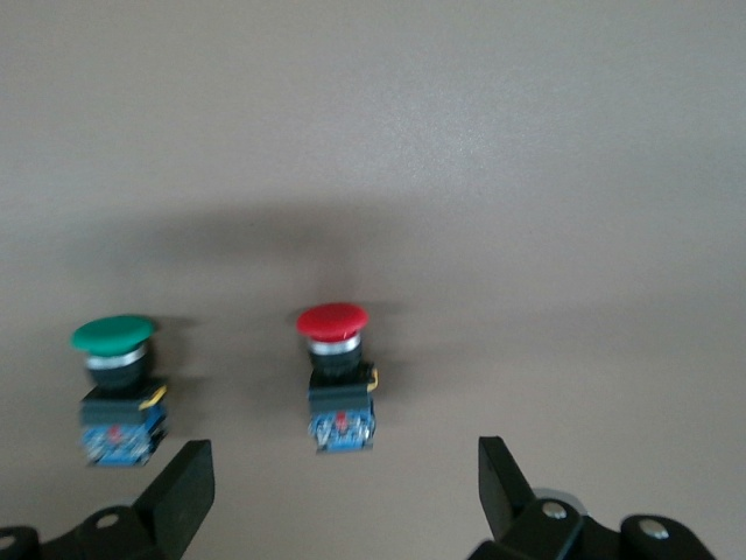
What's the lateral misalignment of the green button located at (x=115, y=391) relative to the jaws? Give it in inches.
Looks like 5.2 in left.
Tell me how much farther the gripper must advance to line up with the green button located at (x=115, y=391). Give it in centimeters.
About 8.6 cm along the axis.
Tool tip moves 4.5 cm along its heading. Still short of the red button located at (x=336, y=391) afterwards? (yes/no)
Yes.
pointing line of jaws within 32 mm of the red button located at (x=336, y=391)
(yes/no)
Yes.
